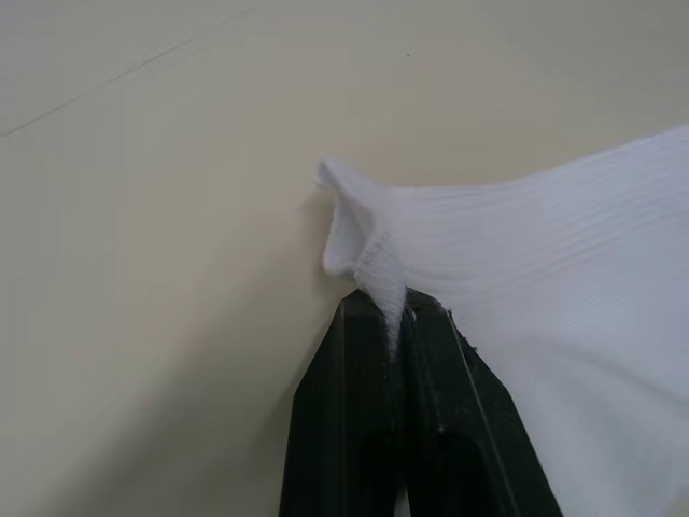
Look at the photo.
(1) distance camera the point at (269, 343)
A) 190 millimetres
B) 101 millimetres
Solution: B
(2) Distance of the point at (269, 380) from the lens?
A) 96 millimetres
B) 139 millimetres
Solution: A
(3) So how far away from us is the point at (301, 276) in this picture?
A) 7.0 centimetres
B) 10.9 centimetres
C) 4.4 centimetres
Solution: B
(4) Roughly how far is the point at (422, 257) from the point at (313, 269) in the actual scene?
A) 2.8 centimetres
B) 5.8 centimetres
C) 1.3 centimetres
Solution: A
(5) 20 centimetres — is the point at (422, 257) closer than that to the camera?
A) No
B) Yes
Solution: B
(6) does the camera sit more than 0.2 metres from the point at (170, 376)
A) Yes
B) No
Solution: B
